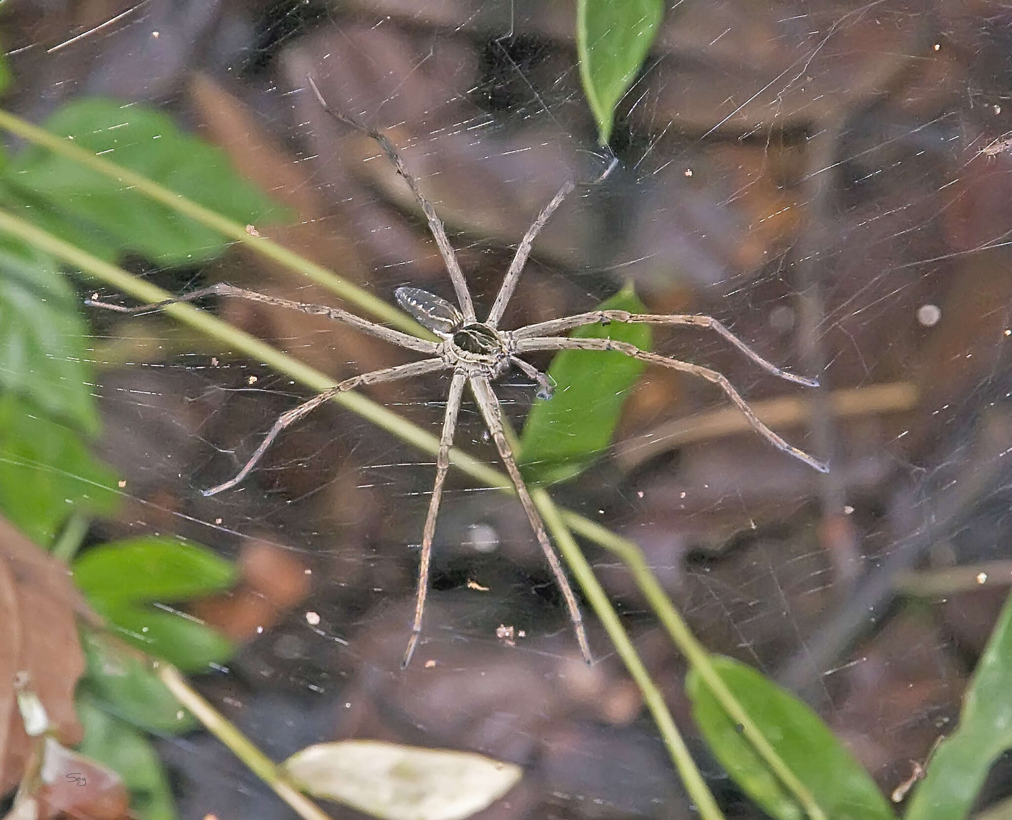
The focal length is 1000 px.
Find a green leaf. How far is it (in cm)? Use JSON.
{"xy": [125, 204], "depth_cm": 10.2}
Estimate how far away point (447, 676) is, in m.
0.104
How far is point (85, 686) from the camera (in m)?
0.104
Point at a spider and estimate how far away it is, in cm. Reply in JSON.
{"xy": [480, 366], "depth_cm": 10.2}
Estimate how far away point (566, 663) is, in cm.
10.4
